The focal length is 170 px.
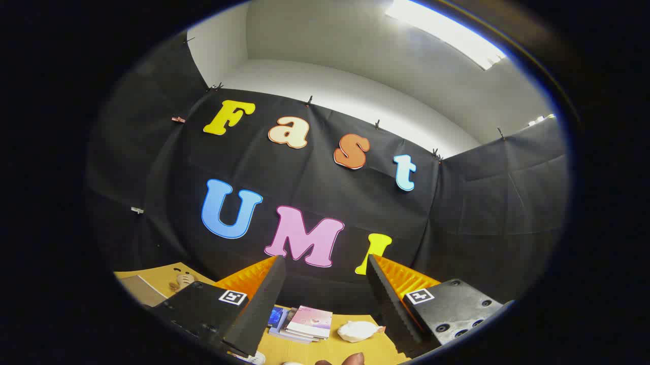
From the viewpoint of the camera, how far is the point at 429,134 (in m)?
1.475

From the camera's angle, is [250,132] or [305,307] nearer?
[305,307]

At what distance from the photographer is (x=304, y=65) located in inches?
59.39

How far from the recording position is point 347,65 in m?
1.540

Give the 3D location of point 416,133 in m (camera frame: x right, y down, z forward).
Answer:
(0.864, -0.647, 1.425)

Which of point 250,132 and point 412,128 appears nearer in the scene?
point 250,132

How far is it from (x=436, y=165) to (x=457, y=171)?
0.190 m

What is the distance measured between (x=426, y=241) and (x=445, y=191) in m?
0.386

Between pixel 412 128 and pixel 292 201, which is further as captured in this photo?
pixel 412 128

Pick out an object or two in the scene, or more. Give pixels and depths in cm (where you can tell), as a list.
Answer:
- flat grey-brown panel (139,289)
- bright ceiling light (447,35)
- tan tabletop (325,349)
- black cloth wall (315,173): 85.5 cm
- plain white wall (354,79): 155.1 cm

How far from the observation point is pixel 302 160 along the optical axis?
86.7cm

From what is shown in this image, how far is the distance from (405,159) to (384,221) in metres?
0.481

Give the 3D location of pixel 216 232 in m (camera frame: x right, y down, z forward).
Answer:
(-0.579, 0.257, 0.681)

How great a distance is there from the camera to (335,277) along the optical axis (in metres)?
0.730

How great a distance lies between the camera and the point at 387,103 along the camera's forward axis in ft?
4.908

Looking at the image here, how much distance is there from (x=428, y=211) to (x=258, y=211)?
0.992 m

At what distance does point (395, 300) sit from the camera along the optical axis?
2.74 inches

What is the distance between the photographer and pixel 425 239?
2.767 ft
